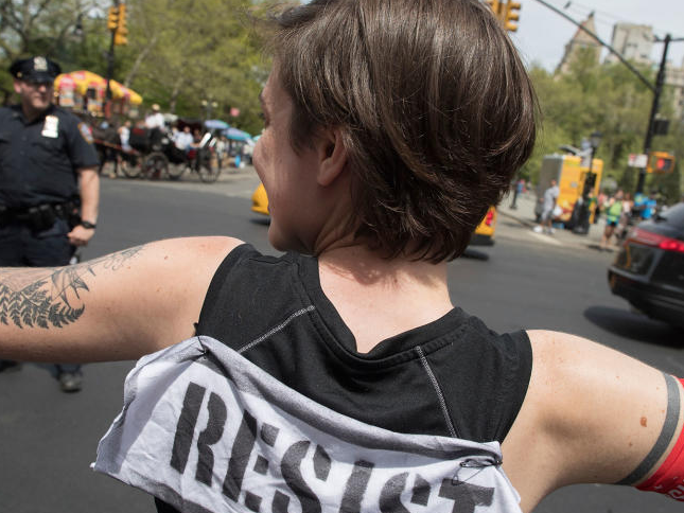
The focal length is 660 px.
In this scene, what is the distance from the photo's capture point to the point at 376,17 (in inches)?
36.0

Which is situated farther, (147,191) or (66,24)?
(66,24)

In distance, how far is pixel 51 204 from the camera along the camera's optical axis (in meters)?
4.32

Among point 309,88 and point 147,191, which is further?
point 147,191

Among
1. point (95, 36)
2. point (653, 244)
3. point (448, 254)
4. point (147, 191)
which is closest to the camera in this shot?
point (448, 254)

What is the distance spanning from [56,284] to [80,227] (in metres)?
3.60

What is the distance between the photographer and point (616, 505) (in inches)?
142

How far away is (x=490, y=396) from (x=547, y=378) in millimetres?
101

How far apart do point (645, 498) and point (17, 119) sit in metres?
4.50

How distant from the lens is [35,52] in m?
29.6

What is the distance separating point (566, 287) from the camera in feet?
34.9

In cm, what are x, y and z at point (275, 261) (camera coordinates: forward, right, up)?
(103, -10, -1)

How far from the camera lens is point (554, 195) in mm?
21737

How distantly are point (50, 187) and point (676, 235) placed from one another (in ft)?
20.2

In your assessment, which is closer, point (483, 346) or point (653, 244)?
point (483, 346)

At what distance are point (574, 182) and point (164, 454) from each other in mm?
26843

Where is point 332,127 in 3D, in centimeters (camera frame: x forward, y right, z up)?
(95, -1, 19)

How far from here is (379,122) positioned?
0.91 meters

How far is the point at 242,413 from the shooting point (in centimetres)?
91

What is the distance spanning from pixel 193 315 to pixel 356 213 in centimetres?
30

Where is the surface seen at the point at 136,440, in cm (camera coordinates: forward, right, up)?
(97, -30, -27)

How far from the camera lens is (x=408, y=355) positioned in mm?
907

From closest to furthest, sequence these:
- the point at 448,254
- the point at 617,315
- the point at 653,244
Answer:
the point at 448,254
the point at 653,244
the point at 617,315
